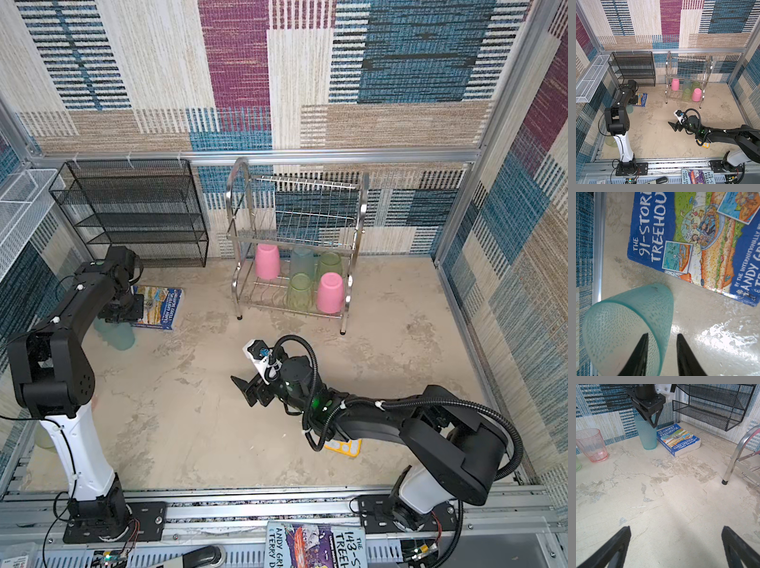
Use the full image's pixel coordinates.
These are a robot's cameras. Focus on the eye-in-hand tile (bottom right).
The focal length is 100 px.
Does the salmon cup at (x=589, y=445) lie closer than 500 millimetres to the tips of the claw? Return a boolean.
true
